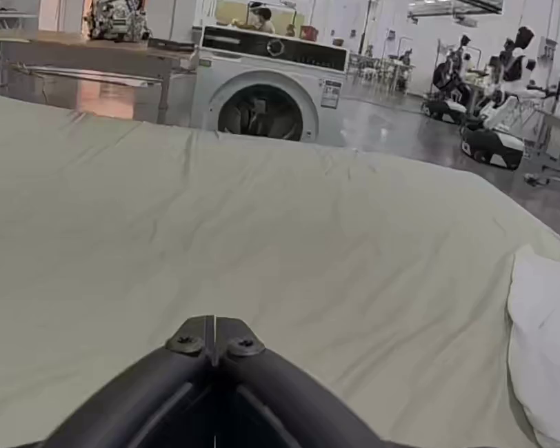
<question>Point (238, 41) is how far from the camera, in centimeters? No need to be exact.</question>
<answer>137 cm.</answer>
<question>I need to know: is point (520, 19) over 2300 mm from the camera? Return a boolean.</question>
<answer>true</answer>
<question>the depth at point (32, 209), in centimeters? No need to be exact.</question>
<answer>Close to 48 cm.</answer>
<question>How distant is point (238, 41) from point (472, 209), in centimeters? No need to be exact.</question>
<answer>Roughly 105 cm in a straight line.</answer>
